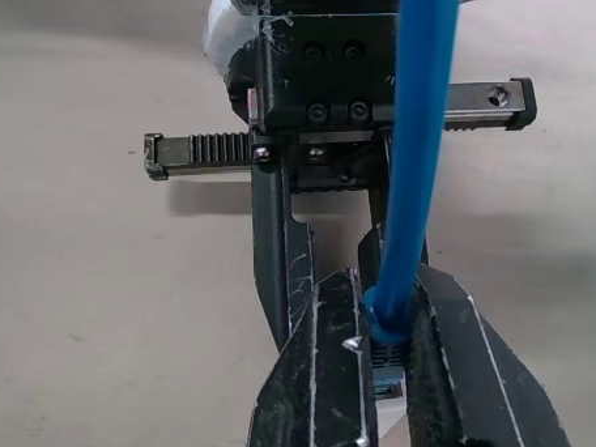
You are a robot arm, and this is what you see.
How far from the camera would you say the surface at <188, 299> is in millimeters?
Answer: Around 147 mm
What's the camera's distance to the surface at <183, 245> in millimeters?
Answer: Around 156 mm
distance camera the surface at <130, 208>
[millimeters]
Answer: Around 162 mm
